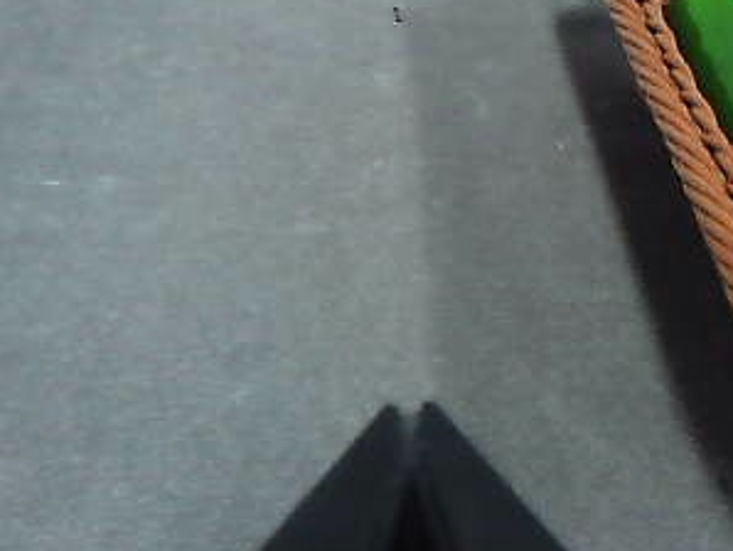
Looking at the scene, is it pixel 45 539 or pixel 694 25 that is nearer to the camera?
pixel 45 539

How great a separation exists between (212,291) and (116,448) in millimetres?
62

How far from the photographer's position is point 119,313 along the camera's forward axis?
32.3 cm

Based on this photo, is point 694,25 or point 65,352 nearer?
point 65,352

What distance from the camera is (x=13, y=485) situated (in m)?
0.276

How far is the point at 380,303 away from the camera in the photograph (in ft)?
1.070

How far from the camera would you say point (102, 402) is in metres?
0.297

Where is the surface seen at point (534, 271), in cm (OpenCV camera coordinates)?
(5.1, -0.1, 33.8)

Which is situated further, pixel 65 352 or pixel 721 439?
pixel 65 352

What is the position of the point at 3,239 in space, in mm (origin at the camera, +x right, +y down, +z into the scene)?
(-111, -11, 350)

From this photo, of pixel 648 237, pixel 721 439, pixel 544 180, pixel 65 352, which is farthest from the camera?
pixel 544 180

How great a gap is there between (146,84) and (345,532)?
13.88 inches

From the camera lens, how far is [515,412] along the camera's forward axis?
11.57 inches

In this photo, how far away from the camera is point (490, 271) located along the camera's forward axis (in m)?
0.338

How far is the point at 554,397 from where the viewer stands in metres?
0.298

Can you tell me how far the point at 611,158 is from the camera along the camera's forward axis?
1.263ft

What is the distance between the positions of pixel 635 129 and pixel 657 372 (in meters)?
0.127

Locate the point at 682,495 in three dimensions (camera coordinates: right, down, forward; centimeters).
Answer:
(7.6, 5.3, 27.2)

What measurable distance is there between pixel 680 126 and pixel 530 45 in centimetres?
18.0

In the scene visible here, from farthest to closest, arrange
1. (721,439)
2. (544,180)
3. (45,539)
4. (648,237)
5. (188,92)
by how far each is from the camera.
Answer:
(188,92) → (544,180) → (648,237) → (721,439) → (45,539)

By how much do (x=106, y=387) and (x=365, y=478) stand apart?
209mm

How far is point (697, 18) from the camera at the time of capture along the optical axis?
37.2 centimetres

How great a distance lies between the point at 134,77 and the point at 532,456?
231mm
